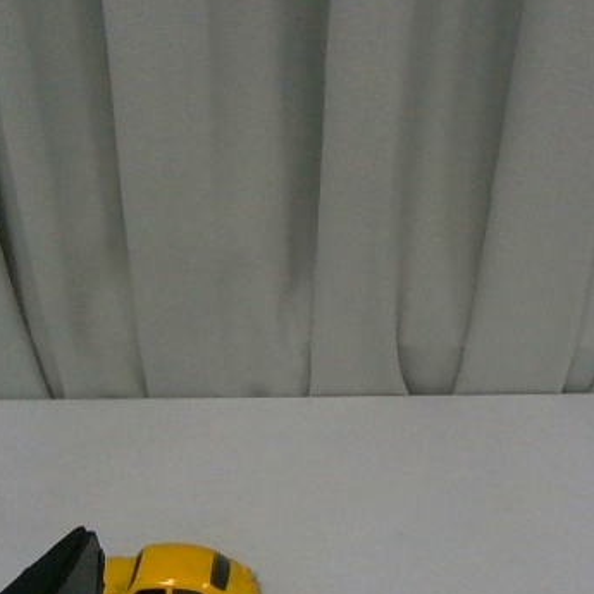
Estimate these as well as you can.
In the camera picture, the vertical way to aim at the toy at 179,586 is down.
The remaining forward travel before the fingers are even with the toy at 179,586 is 6.9 in.
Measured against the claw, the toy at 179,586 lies left.
